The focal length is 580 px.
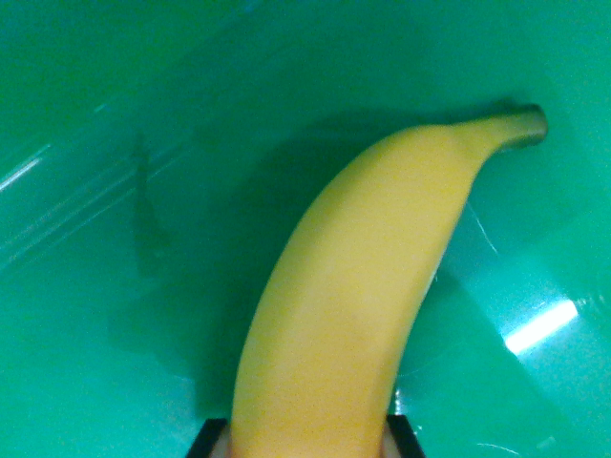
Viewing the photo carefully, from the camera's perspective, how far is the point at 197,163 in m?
0.14

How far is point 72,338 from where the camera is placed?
147 millimetres

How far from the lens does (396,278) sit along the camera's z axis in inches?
4.33

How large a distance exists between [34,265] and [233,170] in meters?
0.05

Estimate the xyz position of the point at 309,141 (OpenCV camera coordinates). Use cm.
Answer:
(0.0, -2.3, 14.5)

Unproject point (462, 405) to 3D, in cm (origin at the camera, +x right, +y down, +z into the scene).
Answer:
(4.1, 4.6, 15.7)

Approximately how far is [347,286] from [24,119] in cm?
8.8

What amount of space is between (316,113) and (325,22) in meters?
0.02

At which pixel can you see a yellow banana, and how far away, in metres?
(367, 286), 0.109 metres

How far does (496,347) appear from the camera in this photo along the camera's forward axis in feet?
0.51

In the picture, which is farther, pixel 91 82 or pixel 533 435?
pixel 533 435

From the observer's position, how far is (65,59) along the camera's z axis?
5.38 inches

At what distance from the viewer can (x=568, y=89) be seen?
0.484 ft

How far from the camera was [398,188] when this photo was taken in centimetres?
11.3

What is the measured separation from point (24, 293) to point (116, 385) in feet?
0.11

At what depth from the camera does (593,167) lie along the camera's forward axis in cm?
15.0

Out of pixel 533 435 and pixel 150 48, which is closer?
pixel 150 48
